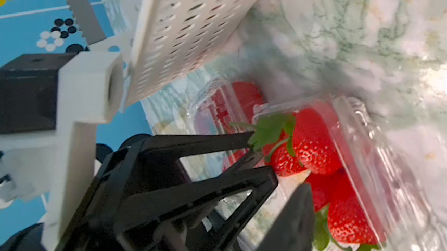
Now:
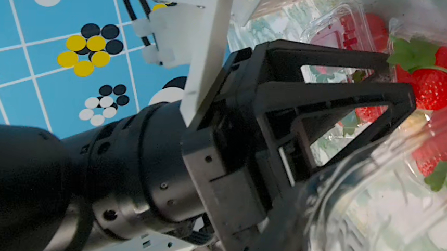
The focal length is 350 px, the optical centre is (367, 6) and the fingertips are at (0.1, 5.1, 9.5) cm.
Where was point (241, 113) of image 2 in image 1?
[105, 230]
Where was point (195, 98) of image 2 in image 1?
[57, 228]
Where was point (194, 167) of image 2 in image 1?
out of view
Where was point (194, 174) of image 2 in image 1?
out of view
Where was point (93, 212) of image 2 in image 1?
out of view
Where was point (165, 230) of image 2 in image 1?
out of view
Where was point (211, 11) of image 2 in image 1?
[65, 146]
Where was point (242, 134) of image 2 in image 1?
[109, 249]
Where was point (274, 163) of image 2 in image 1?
out of view
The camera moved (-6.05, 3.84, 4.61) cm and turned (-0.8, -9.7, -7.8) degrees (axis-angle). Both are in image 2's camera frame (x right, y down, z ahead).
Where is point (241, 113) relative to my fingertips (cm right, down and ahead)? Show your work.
In image 1: (105, 230)
Lens distortion: small
Without the rotation = (105, 230) rotated by (0.8, 9.7, 7.8) degrees = (166, 171)
Disparity in x = 166 − 241 = -75 px
Pixels from centre = 166 − 367 = -201 px
Depth = (focal length × move right − pixels from centre × move ahead) / disparity = (350 × (-6.05) − (-201) × 4.61) / (-75) = (-2117.5 − (-926.61)) / (-75) = -1190.89 / (-75) = 15.9 cm
Right of the camera ≈ -5.8 cm
Down from the camera ≈ 4.6 cm
From the fingertips = (right, down, depth) − fingertips = (-5.8, 4.6, 15.9) − (0.1, 5.1, 9.5) = (-5.9, -0.5, 6.4) cm
If I closed now, would that point be between the fingertips? no
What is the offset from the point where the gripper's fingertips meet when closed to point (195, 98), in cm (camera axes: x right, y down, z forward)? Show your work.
In image 1: (57, 228)
Lens distortion: small
Without the rotation = (57, 228) rotated by (0.8, 9.7, 7.8) degrees = (129, 160)
Disparity in x = 129 − 195 = -66 px
Pixels from centre = 129 − 367 = -238 px
Depth = (focal length × move right − pixels from centre × move ahead) / disparity = (350 × (-6.05) − (-238) × 4.61) / (-66) = (-2117.5 − (-1097.18)) / (-66) = -1020.32 / (-66) = 15.5 cm
Right of the camera ≈ -7.7 cm
Down from the camera ≈ 3.8 cm
From the fingertips = (right, down, depth) − fingertips = (-7.7, 3.8, 15.5) − (0.1, 5.1, 9.5) = (-7.8, -1.3, 6.0) cm
If I closed now, would that point be between the fingertips? no
